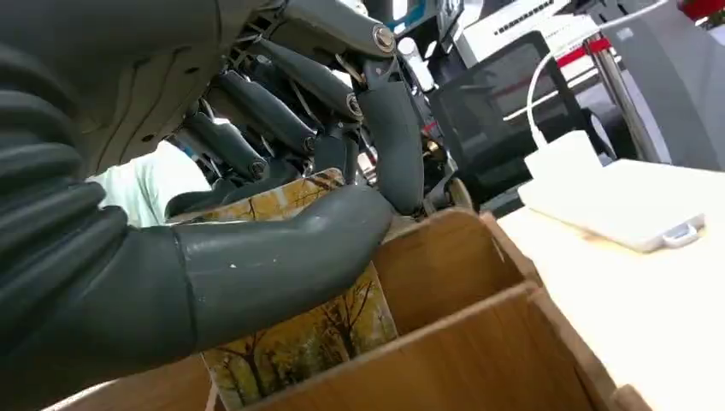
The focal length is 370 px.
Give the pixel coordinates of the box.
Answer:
(479,318)

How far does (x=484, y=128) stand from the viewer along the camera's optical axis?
48.99 inches

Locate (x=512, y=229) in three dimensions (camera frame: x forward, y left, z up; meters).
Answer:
(0.444, -0.179, -0.026)

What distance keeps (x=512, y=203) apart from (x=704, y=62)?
578 mm

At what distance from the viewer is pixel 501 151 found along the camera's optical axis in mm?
1244

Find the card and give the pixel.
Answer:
[300, 329]

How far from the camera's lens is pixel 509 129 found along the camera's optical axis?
122.5 cm

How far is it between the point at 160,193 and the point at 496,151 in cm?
100.8

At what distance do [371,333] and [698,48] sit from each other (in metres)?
1.149

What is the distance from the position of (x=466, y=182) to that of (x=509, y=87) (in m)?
0.340

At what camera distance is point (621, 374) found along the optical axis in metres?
0.200

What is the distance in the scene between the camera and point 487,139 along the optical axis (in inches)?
49.08

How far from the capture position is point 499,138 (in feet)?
4.059

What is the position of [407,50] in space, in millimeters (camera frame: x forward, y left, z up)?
(1765, -207, 750)

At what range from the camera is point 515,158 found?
1240 mm

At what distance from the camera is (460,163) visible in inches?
50.05

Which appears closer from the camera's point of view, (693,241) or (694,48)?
(693,241)

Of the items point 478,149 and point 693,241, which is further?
point 478,149
